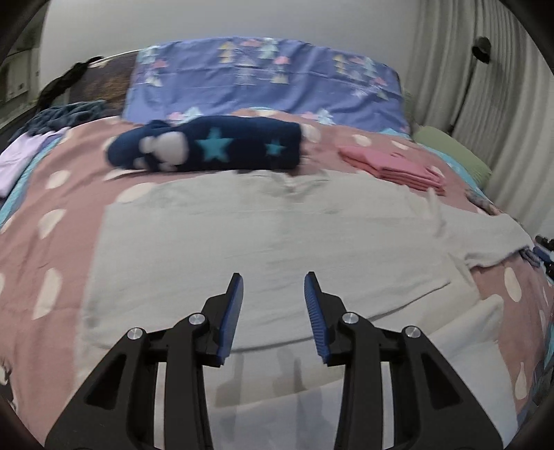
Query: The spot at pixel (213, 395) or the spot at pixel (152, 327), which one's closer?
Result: Looks like the spot at pixel (213, 395).
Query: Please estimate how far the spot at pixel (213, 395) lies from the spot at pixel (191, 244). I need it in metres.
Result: Estimated: 0.147 m.
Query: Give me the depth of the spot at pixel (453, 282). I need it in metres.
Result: Approximately 0.194 m.
